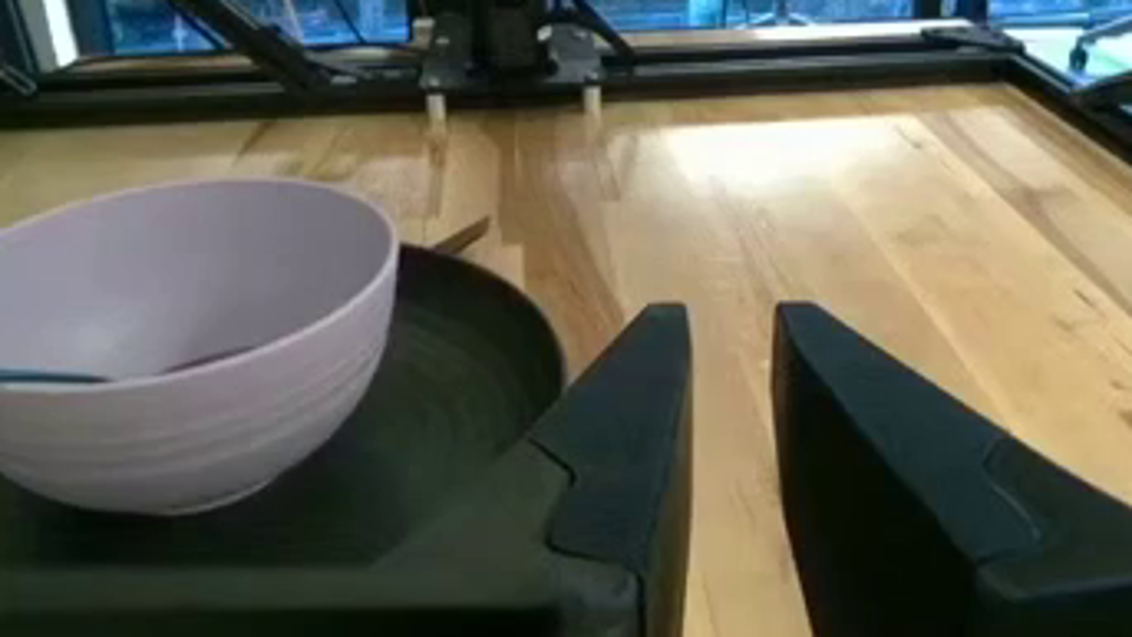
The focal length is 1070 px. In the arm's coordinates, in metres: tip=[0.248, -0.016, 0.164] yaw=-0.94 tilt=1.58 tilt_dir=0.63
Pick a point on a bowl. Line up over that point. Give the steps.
Bowl: at (146, 278)
Spot straight below the gripper: below the picture
Gap right in the picture: about -0.195 m
Gap up in the picture: about 0.267 m
Picture right, in the arm's axes = (cos(yaw), sin(yaw)) = (cos(-0.94), sin(-0.94)) = (0.590, -0.808)
Picture up, in the arm's axes = (-sin(yaw), cos(yaw)) = (0.808, 0.590)
Move = gap right * picture right + gap up * picture up = -0.195 * (0.590, -0.808) + 0.267 * (0.808, 0.590) = (0.101, 0.315) m
Target = tip + move = (0.248, -0.016) + (0.101, 0.315) = (0.349, 0.299) m
Length of the move = sqrt(0.101^2 + 0.315^2) = 0.331 m
Lined up to begin with (within 0.02 m)? 0.331 >= 0.02, so no
